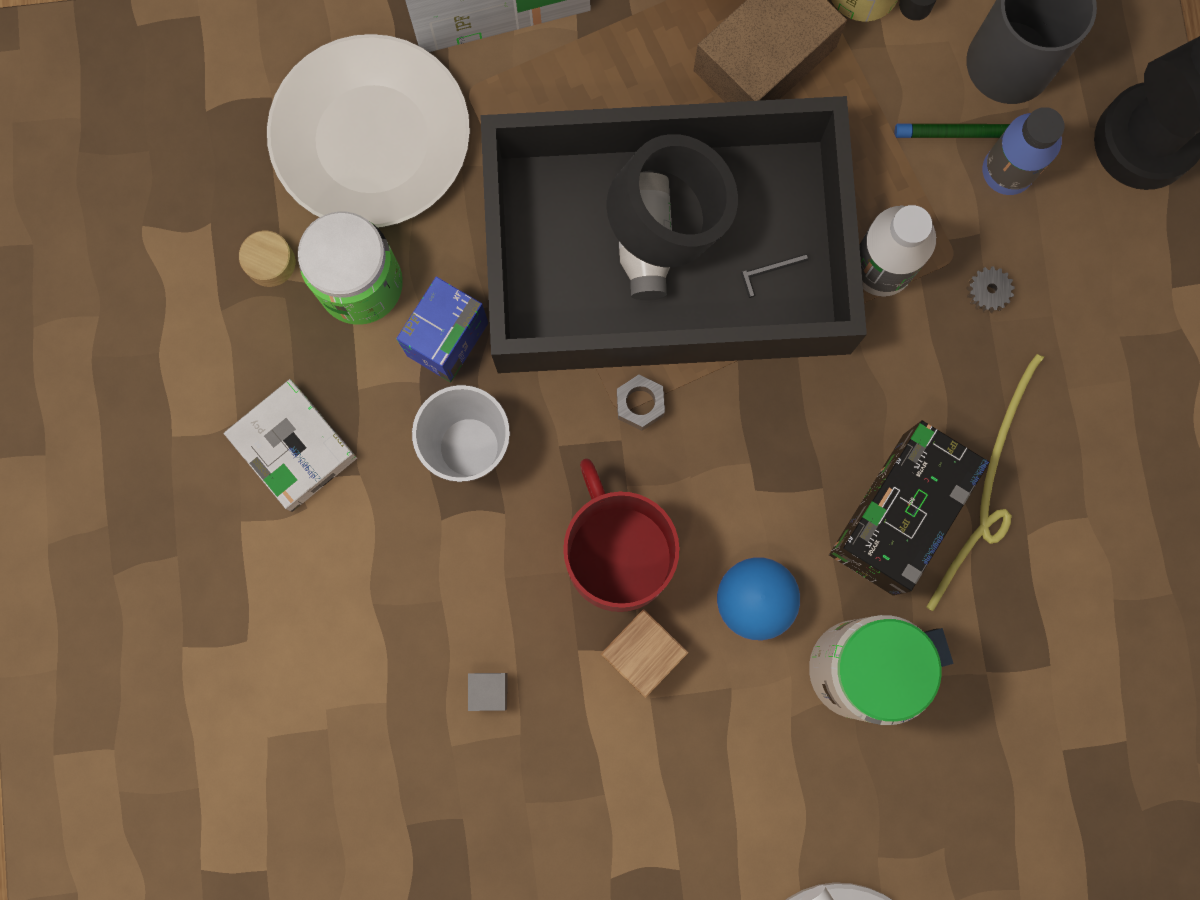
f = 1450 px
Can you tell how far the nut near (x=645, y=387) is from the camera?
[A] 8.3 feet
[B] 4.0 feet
B
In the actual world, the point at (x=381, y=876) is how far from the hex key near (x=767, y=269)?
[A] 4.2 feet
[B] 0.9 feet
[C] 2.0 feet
C
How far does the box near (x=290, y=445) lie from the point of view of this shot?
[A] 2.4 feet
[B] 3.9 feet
B
